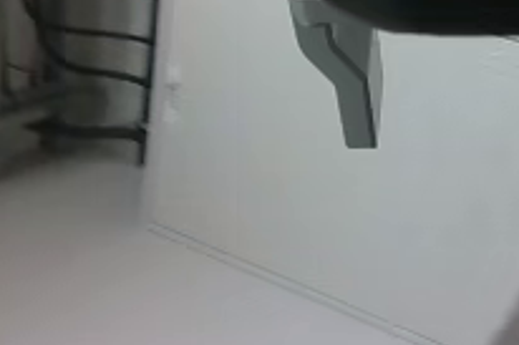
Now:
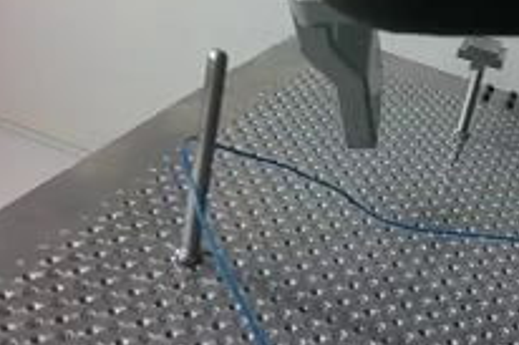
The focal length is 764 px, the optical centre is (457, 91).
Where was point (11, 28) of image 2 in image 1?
[215, 151]
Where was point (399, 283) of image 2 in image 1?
out of view
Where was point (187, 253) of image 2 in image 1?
out of view
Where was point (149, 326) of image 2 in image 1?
out of view
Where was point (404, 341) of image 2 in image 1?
out of view
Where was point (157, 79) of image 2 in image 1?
[358, 208]
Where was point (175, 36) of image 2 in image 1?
[381, 165]
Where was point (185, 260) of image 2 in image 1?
out of view
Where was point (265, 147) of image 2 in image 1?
out of view
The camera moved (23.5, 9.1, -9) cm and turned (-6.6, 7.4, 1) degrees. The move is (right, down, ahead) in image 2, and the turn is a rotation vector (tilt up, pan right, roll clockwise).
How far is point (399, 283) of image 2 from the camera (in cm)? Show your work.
Same point in image 1: out of view, so can't triangulate
Estimated depth: about 56.0 cm
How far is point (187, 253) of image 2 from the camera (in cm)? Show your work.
Same point in image 1: out of view, so can't triangulate
Estimated depth: about 52.3 cm
